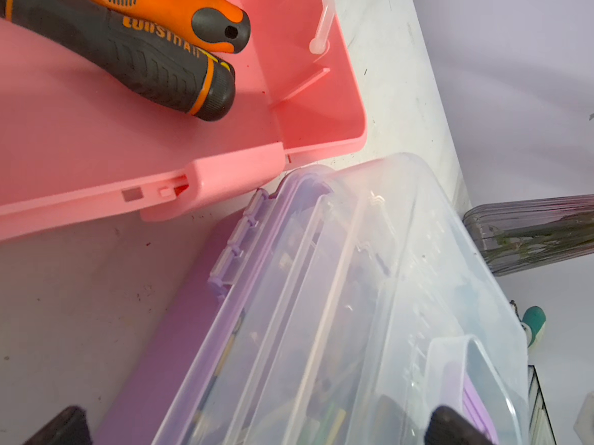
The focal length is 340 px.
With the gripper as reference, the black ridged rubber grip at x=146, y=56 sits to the left.
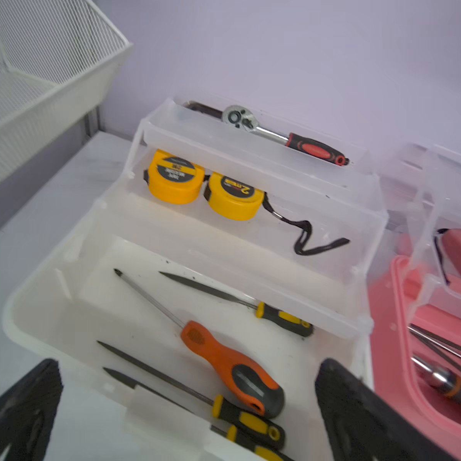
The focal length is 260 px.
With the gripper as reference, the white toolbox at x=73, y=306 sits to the left.
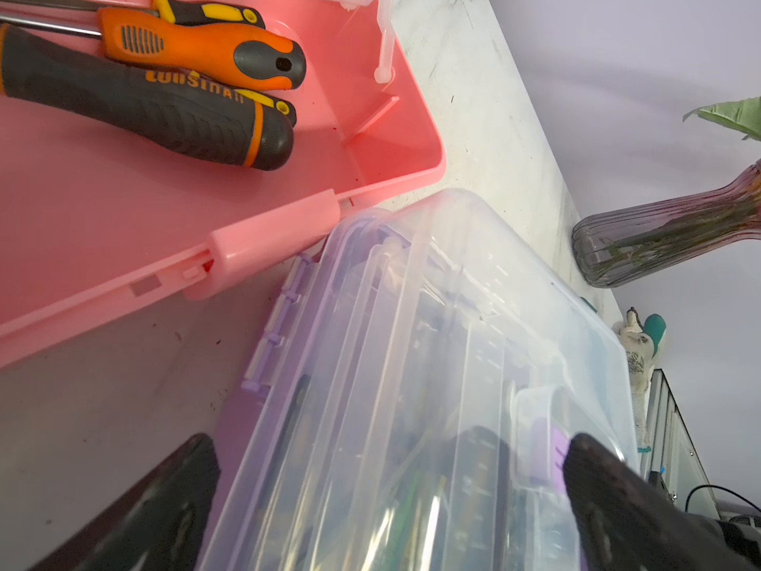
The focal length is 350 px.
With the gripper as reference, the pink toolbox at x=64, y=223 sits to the left.
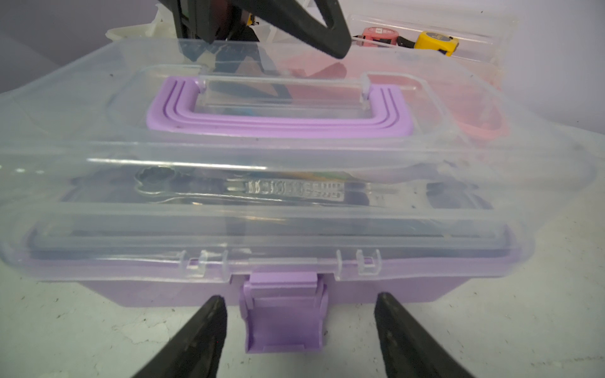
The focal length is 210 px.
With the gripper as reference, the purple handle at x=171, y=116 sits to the left.
